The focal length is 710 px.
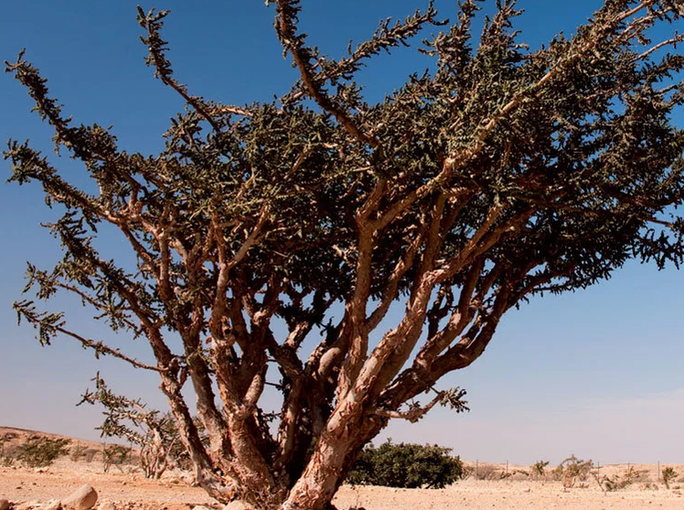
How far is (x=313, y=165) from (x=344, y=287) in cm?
287

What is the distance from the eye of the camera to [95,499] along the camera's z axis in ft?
37.4

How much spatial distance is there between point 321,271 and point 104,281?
371cm

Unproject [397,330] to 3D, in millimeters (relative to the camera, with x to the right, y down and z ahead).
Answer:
(826, 1135, 10685)

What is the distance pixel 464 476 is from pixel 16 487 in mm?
24590

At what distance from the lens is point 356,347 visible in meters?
10.8

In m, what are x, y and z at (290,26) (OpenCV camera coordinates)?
(-0.62, -2.75, 8.47)

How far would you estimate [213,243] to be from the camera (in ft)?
36.2

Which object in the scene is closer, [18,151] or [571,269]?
[18,151]

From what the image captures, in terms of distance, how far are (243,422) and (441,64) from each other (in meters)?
6.04

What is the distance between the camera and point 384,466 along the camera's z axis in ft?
86.4

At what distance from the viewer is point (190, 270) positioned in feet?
36.1

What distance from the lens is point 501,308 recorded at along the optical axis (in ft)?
39.4

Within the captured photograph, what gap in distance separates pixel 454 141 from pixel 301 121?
2.25 m

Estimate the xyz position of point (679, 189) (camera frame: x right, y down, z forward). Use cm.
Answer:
(483, -93, 1023)

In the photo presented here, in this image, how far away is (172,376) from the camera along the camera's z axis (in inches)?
456

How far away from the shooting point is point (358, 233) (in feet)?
35.6

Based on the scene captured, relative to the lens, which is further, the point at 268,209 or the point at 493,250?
the point at 493,250

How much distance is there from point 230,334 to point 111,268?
2223 millimetres

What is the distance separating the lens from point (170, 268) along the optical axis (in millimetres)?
12473
